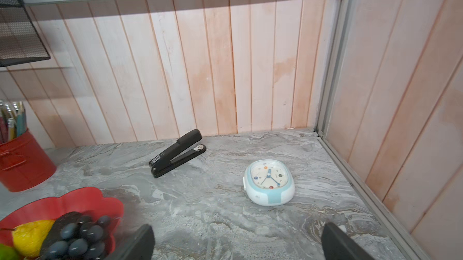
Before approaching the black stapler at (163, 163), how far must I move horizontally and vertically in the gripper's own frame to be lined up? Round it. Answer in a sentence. You'd move 18cm left and 16cm down.
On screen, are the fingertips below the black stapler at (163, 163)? Yes.
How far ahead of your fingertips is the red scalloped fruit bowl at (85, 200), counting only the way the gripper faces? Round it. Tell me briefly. 18cm along the approach axis.
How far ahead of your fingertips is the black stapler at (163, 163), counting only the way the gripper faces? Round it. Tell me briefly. 29cm along the approach axis.
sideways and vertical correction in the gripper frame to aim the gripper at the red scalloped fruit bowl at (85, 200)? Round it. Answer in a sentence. Move 28cm left and 17cm down.
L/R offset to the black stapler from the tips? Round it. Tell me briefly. Maybe 18cm left.
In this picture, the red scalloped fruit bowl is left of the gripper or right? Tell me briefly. Left, that's it.
